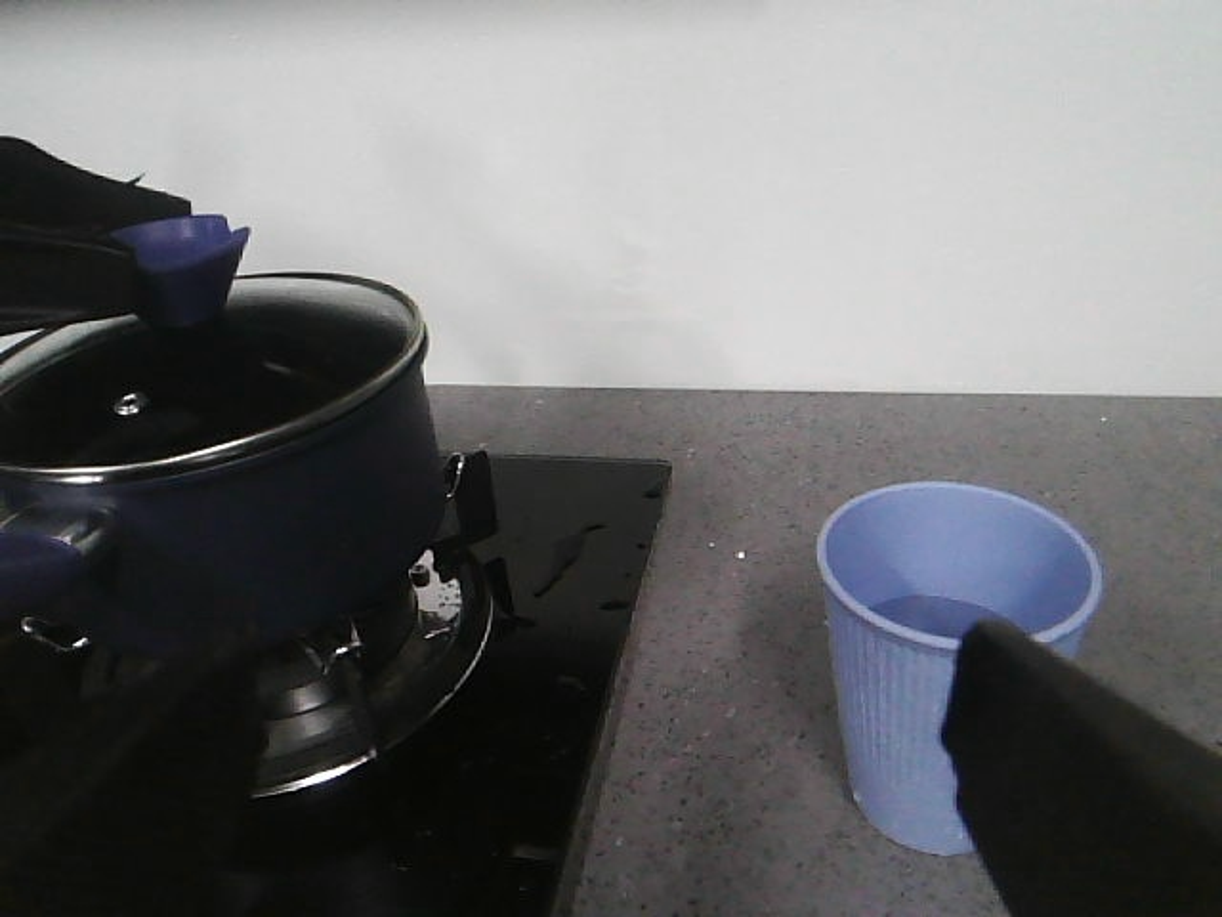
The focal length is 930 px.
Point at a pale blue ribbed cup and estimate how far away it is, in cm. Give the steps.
Position in the image: (923, 558)
Opposite edges: (850, 775), (1002, 491)
Size in pixels = sqrt((1002 - 850)^2 + (775 - 491)^2) = 322 px
Real size: about 11.1 cm
Distance from the camera = focal length * real size / size in pixels = 930 * 11.1 / 322 = 32.1 cm
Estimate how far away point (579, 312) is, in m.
0.629
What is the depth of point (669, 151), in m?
0.563
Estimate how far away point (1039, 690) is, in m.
0.091
